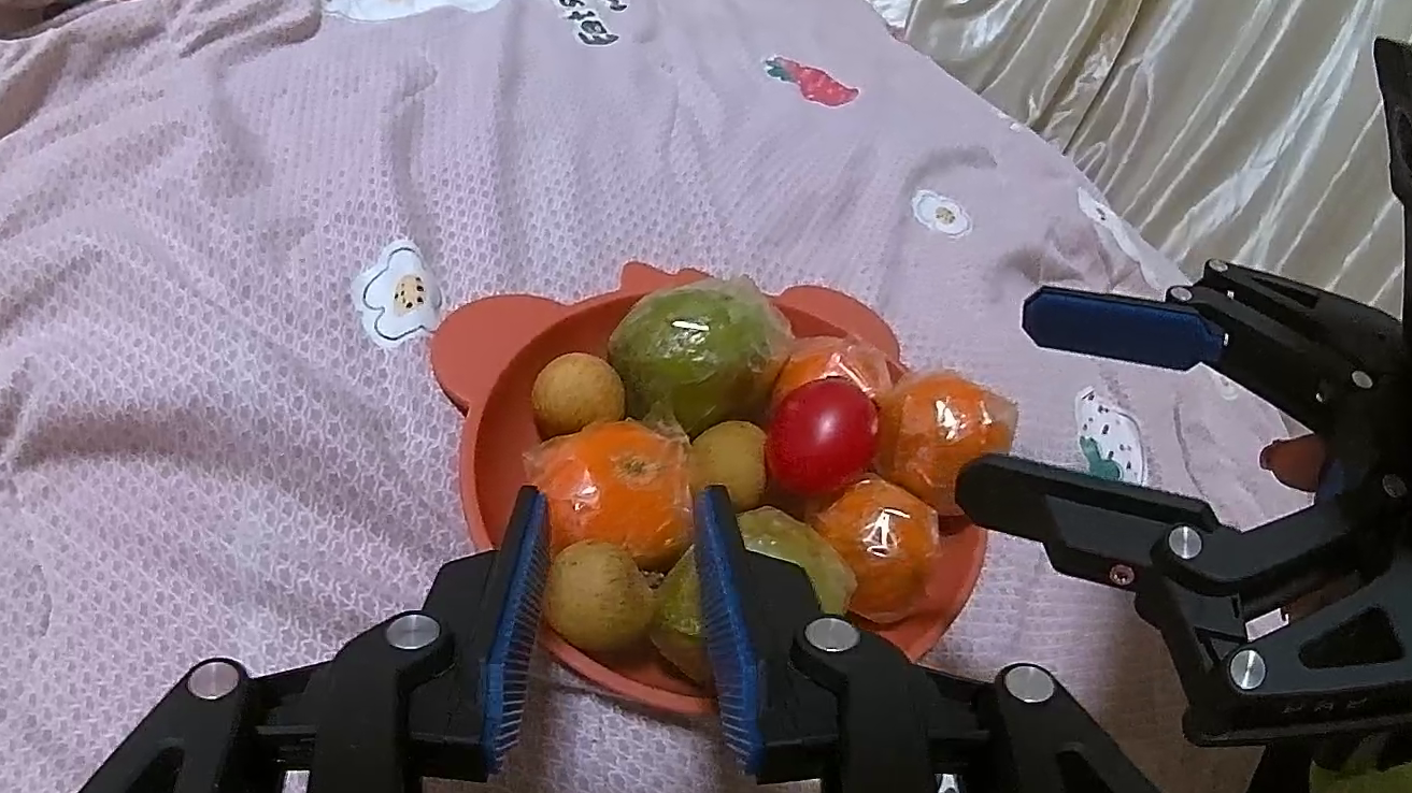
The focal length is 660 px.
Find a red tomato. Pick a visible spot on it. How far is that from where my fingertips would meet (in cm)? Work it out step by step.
Where the fingertips would meet: pixel (617, 524), depth ≈ 13.1 cm
Red tomato: pixel (822, 434), depth ≈ 15.9 cm
Forward = object depth - fingertip depth = 15.9 - 13.1 = 2.8 cm
Right of the fingertips ≈ 5.1 cm
Down from the fingertips ≈ -1.4 cm
Total distance = sqrt(forward^2 + right^2 + down^2) = sqrt(2.8^2 + 5.1^2 + (-1.4)^2) = 6.0 cm
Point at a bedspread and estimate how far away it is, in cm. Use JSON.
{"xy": [190, 311], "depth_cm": 14.8}
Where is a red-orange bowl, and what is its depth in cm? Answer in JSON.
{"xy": [483, 456], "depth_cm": 15.5}
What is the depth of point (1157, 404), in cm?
27.0
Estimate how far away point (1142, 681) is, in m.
0.161
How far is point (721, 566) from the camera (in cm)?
9.7
